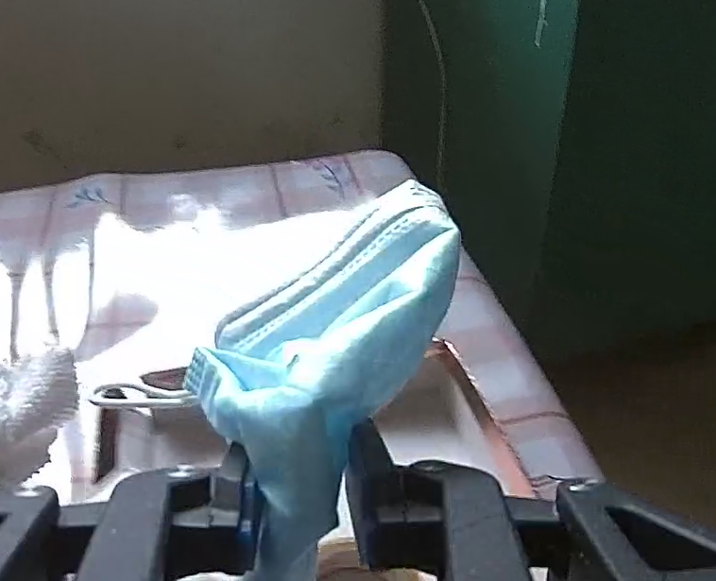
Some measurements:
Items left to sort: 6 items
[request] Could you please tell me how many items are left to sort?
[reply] 6 items
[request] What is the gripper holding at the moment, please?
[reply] The gripper is holding a light blue surgical mask.
[request] Between the light blue surgical mask at (336, 353) and the spot at pixel (446, 36), what's the distance?
[reply] around 87.8 cm
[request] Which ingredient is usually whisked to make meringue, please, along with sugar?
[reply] Egg whites
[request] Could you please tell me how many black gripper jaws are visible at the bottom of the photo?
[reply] Two jaws
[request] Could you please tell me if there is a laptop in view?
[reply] No, there isn't.
[request] What's the camera's distance to the light blue surgical mask at (336, 353)?
[reply] around 10.9 cm
[request] Tell me the distance between the spot at pixel (231, 151) and the spot at pixel (308, 227).
[reply] around 73.6 cm
